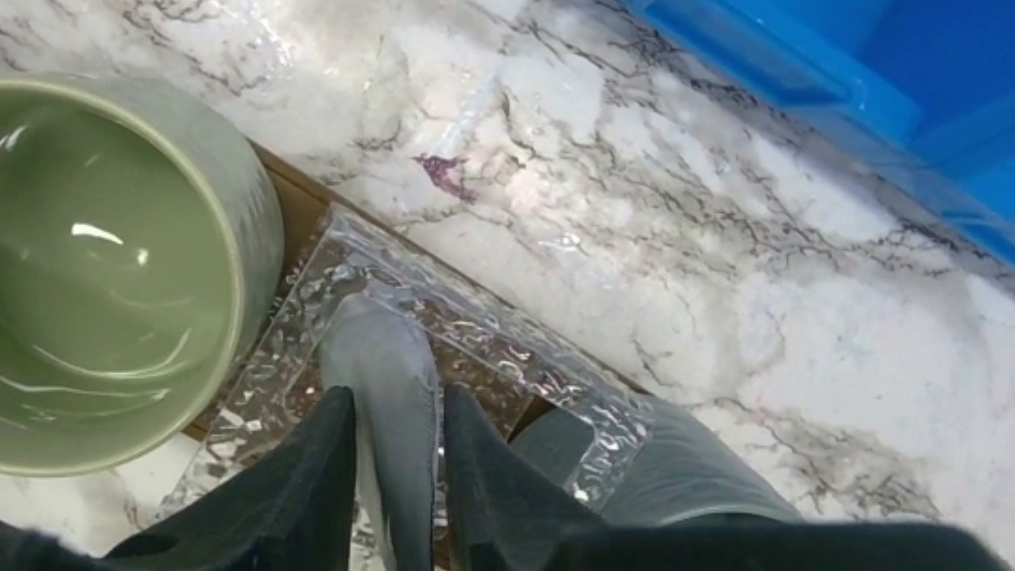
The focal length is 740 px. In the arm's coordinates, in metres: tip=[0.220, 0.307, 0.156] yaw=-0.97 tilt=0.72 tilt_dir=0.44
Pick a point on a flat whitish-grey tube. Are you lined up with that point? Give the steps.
Flat whitish-grey tube: pixel (388, 416)
Going straight down, the gripper lands at: (400, 404)
Error right in the picture ≈ -0.003 m
Error up in the picture ≈ 0.004 m
Picture right, in the arm's axes = (cos(yaw), sin(yaw)) = (cos(-0.97), sin(-0.97)) = (0.565, -0.825)
Picture up, in the arm's axes = (-sin(yaw), cos(yaw)) = (0.825, 0.565)
Move = error right × picture right + error up × picture up = -0.003 × (0.565, -0.825) + 0.004 × (0.825, 0.565) = (0.002, 0.005) m
Target = tip + move = (0.220, 0.307) + (0.002, 0.005) = (0.222, 0.312) m
Distance to move = √(0.002² + 0.005²) = 0.005 m
Lined up (within 0.02 m)? 0.005 < 0.02, so yes
